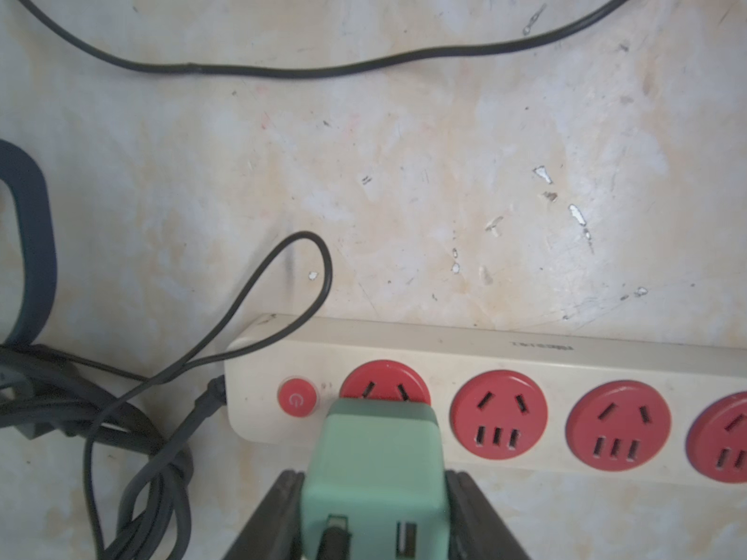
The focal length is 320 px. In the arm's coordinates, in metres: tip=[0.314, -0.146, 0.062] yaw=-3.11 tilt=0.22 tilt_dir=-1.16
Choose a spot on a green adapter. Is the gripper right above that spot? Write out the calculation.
Green adapter: pixel (373, 456)
Going straight down, the gripper lands at: (364, 478)
Gap right in the picture ≈ 0.002 m
Gap up in the picture ≈ 0.011 m
Picture right, in the arm's axes = (cos(yaw), sin(yaw)) = (cos(-3.11), sin(-3.11)) = (-1.000, -0.032)
Picture up, in the arm's axes = (-sin(yaw), cos(yaw)) = (0.032, -1.000)
Move = gap right × picture right + gap up × picture up = 0.002 × (-1.000, -0.032) + 0.011 × (0.032, -1.000) = (-0.002, -0.011) m
Goal = tip + move = (0.314, -0.146) + (-0.002, -0.011) = (0.312, -0.157) m
Length of the move = √((-0.002)² + (-0.011)²) = 0.011 m
Lined up (within 0.02 m)? 0.011 < 0.02, so yes
